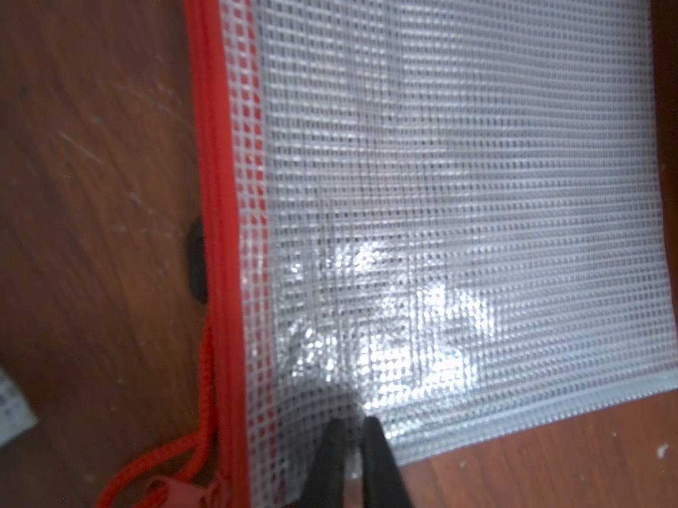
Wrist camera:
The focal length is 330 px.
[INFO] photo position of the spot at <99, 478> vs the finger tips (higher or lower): Lower.
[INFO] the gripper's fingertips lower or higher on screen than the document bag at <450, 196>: Lower.
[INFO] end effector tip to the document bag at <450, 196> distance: 6.9 centimetres.
